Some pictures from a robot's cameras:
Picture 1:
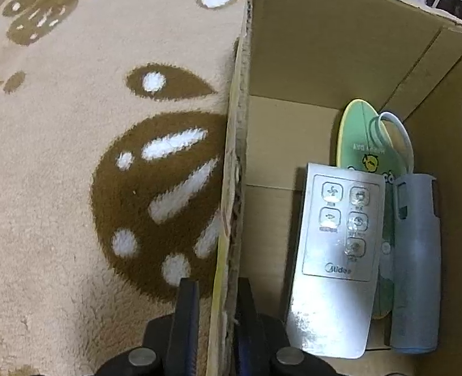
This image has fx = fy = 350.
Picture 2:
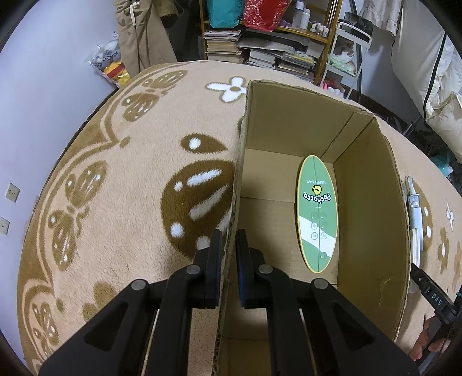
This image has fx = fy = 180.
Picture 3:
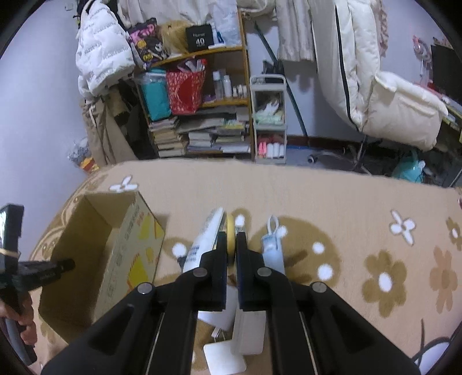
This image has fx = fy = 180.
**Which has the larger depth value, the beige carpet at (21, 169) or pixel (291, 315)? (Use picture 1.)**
The beige carpet at (21, 169).

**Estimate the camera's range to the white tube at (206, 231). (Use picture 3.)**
27.7 cm.

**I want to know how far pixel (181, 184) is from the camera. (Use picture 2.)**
21.6 cm.

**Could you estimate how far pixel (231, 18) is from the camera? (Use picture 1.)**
28.4 cm.

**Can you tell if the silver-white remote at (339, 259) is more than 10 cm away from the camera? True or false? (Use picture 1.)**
True.

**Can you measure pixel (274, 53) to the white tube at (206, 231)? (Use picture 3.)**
116.7 cm.

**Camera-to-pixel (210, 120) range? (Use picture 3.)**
106.1 cm.

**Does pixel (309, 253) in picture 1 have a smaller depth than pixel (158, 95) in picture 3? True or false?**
True.

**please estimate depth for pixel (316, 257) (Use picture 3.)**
24.8 cm.

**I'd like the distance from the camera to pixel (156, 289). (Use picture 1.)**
18.7 cm.

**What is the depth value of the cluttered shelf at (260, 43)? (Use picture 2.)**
73.3 cm.

